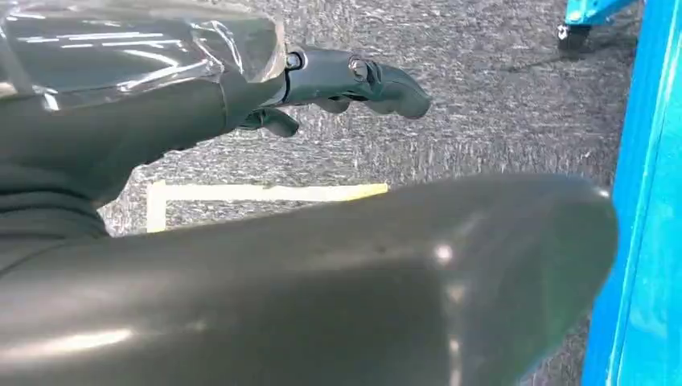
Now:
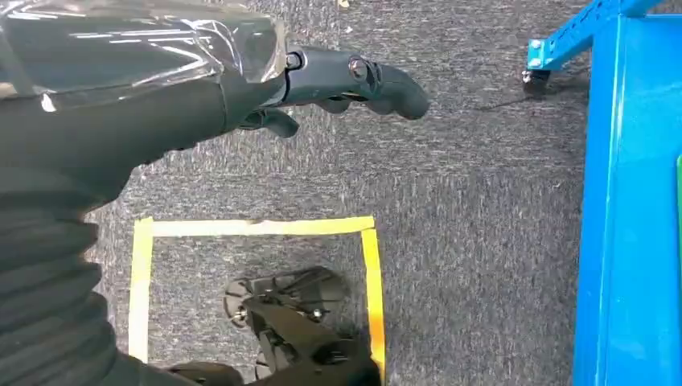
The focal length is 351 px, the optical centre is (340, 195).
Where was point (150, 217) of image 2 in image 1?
[163, 181]
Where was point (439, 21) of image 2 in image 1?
out of view
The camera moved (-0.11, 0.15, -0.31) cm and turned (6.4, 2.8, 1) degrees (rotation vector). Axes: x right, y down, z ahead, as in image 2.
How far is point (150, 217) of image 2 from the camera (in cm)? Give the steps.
Same point in image 1: (163, 181)
Lens distortion: small
With the camera's turn undone = (163, 181) rotated by (-6.4, -2.8, -1) degrees = (141, 224)
Disparity in x = 141 - 150 = -9 px, too small to triangulate
Depth by eye ~ 10.4 cm
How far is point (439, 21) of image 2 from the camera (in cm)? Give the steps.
Same point in image 1: out of view, so can't triangulate
Depth by eye ~ 10.0 cm
